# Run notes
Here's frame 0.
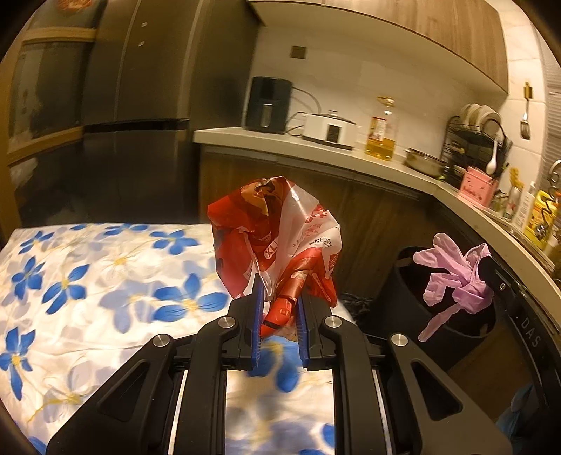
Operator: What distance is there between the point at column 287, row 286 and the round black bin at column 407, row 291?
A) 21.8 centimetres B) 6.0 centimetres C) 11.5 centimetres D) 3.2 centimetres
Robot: A)
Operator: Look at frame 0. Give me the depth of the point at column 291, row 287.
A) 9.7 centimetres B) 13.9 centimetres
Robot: A)
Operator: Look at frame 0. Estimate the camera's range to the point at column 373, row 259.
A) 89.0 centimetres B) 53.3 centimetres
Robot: A)
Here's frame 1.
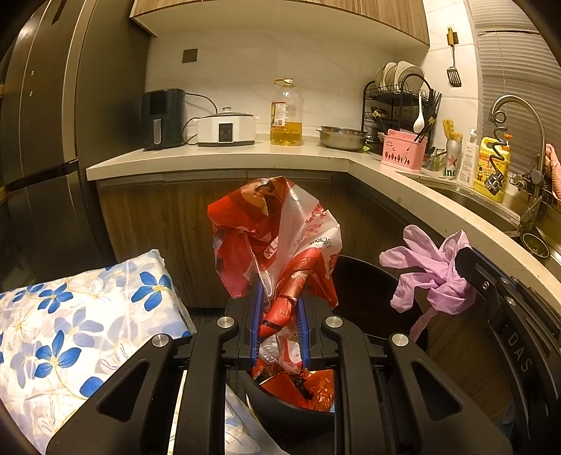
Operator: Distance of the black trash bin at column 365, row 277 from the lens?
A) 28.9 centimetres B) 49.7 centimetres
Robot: A)
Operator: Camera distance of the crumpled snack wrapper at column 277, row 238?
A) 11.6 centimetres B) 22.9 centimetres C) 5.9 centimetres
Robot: A)
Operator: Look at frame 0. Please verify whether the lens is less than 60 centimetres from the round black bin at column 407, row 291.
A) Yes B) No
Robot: A)
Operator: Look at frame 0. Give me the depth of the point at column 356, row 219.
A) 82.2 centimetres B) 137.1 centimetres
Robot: A)
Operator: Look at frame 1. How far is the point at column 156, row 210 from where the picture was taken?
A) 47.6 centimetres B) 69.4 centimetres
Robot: B)
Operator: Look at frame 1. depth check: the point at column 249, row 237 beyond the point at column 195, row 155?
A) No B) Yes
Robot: A)
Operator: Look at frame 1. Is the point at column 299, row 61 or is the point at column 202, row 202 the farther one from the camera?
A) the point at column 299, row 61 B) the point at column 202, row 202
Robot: A)
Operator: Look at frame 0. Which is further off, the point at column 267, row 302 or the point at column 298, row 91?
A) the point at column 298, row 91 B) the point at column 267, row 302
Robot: A)
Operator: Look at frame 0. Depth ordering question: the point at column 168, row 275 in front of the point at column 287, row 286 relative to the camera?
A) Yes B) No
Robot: B)
